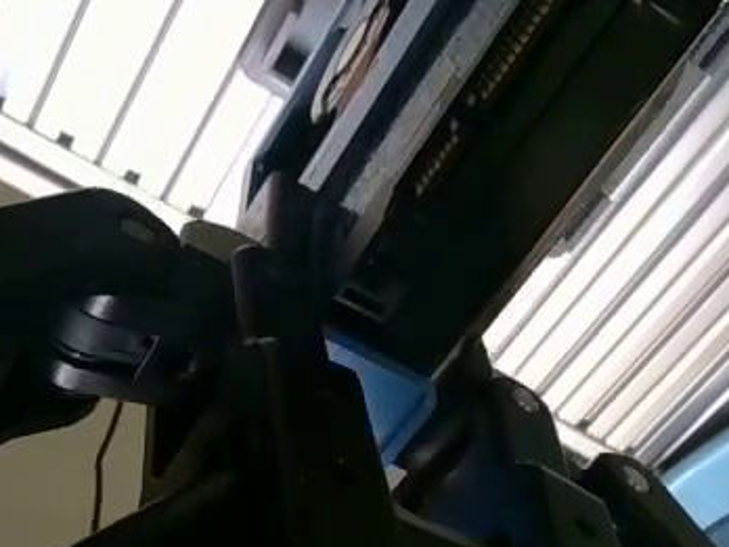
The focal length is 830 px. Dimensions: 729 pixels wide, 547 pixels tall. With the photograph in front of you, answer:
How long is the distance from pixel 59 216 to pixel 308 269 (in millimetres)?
41

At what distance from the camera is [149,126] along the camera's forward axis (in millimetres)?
440

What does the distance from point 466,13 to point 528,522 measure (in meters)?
0.078

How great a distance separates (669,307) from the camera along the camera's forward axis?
49.5 cm

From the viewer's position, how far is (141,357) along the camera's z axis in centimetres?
10.4

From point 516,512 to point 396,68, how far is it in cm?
7.9

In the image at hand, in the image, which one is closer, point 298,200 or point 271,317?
point 271,317

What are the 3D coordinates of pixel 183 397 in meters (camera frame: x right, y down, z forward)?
(-0.024, 0.016, 0.108)

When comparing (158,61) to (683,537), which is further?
(158,61)

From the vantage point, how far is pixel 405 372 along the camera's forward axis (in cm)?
13.0

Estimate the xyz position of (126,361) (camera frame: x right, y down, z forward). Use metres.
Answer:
(-0.030, 0.011, 0.103)

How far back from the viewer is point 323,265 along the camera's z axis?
0.135 meters

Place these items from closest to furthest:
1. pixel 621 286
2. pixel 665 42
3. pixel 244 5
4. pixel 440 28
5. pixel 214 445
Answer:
pixel 214 445 < pixel 665 42 < pixel 440 28 < pixel 244 5 < pixel 621 286

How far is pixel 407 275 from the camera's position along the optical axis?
0.422 feet

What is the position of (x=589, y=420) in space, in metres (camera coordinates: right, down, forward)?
(0.143, 0.094, 0.530)

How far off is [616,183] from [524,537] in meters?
0.387

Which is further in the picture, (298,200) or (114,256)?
(298,200)

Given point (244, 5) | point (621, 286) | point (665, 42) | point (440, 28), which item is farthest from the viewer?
point (621, 286)

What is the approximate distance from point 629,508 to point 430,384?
0.114 feet

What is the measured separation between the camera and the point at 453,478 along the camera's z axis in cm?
12.0

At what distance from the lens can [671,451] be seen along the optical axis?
542mm

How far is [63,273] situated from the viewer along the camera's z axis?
3.71 inches

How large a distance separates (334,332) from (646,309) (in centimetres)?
40.4
